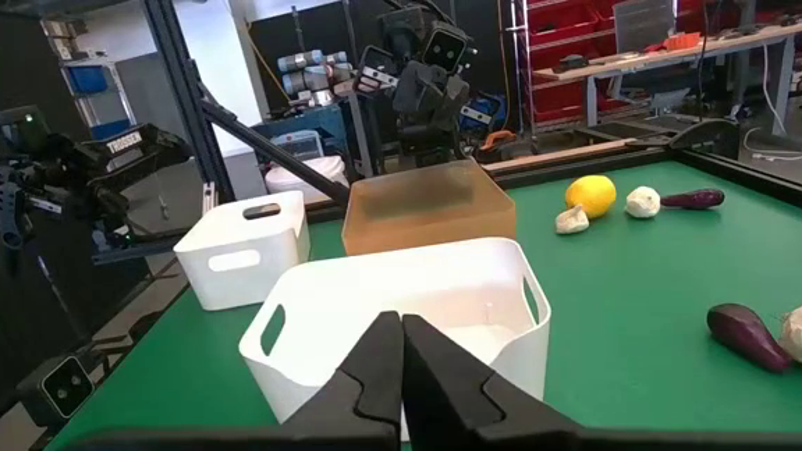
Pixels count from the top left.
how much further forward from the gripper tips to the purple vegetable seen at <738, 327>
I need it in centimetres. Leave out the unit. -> 16.9
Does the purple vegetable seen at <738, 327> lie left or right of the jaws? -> right
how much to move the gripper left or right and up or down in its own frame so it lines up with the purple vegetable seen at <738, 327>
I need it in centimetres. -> right by 24.3, down by 9.8
